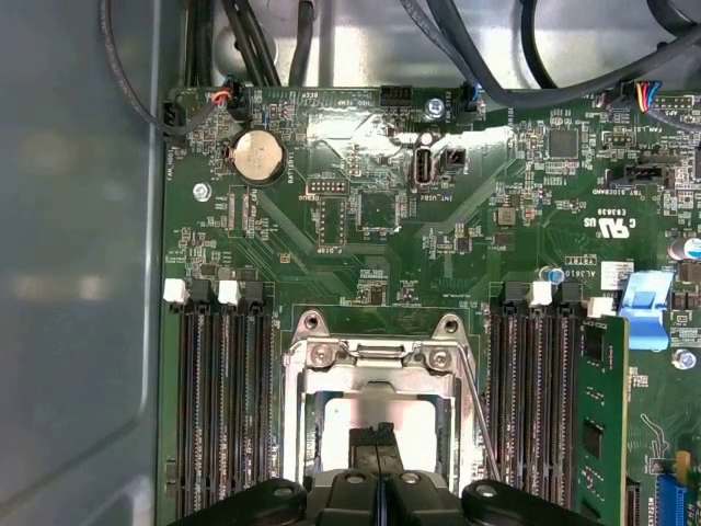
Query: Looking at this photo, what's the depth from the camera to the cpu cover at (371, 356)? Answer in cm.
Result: The camera is 16.9 centimeters from the cpu cover at (371, 356).
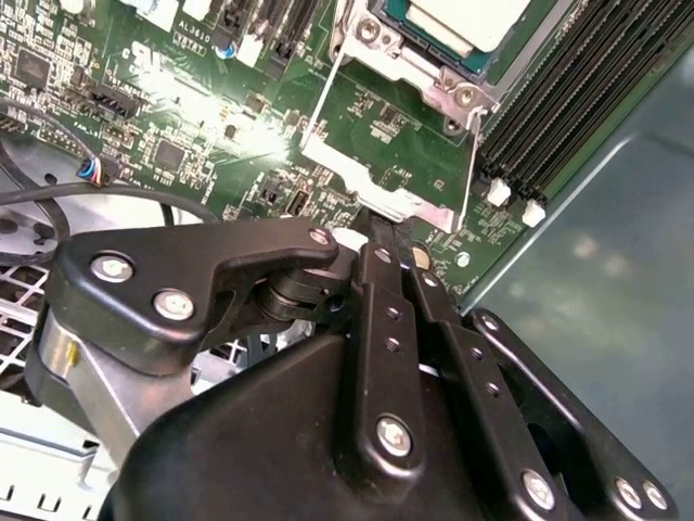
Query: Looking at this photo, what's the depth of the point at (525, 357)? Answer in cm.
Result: The camera is 11.0 centimeters from the point at (525, 357).
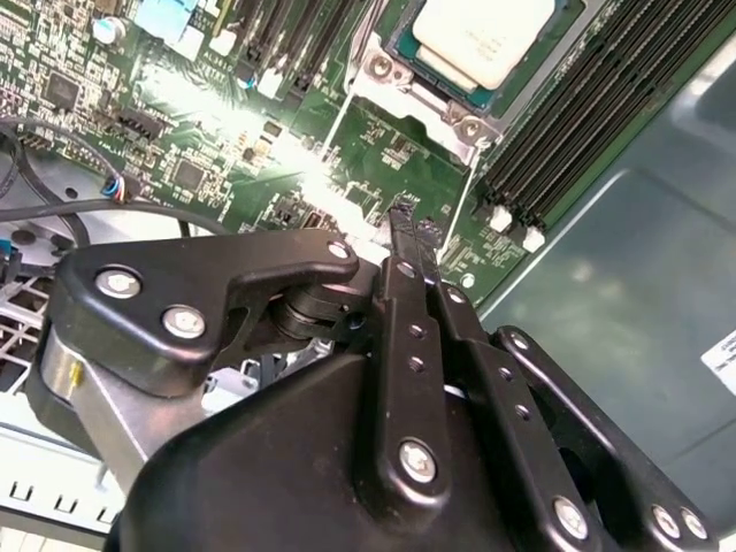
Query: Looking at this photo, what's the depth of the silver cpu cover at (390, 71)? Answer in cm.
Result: The camera is 18.2 centimeters from the silver cpu cover at (390, 71).
